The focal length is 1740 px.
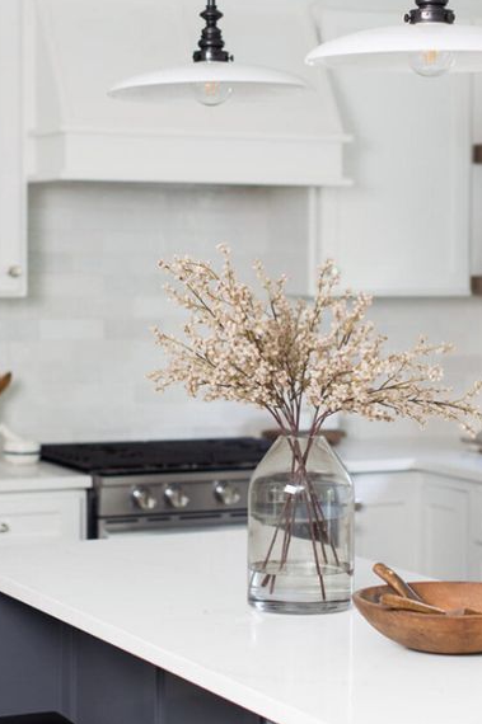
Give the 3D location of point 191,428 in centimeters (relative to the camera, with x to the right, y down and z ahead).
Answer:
(-17, 24, 614)

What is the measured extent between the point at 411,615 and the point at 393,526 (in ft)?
9.49

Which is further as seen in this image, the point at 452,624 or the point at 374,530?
the point at 374,530

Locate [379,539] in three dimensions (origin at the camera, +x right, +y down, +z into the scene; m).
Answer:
(0.46, 0.58, 5.70)

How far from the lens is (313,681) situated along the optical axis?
2.70 metres

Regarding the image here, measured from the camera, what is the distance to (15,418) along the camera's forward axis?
5.88m

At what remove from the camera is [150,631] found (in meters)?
3.05

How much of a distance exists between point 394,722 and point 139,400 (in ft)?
12.0

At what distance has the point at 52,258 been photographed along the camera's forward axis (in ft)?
19.3

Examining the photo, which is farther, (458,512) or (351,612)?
(458,512)

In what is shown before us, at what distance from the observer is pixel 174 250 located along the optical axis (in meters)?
6.09

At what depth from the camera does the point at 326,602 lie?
324 centimetres

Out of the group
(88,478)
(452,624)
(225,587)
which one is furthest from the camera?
(88,478)

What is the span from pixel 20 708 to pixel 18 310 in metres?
2.19

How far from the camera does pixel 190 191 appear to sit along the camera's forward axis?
609 cm

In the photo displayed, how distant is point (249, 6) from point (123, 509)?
173 cm

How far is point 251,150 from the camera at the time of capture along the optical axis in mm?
5589

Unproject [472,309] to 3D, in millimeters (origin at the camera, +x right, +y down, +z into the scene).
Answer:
(881, -201, 6578)

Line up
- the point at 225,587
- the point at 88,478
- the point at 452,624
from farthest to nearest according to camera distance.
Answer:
the point at 88,478 → the point at 225,587 → the point at 452,624

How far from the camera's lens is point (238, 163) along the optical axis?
18.3 feet

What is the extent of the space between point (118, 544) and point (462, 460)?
6.62ft

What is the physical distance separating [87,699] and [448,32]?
1.75m

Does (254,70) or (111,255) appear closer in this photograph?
(254,70)
